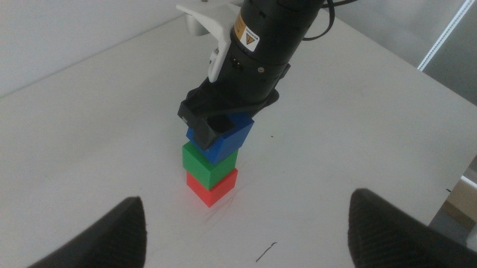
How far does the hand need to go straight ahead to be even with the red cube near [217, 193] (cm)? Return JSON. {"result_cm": 30.8}
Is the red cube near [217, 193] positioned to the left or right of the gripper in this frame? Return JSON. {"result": "left"}
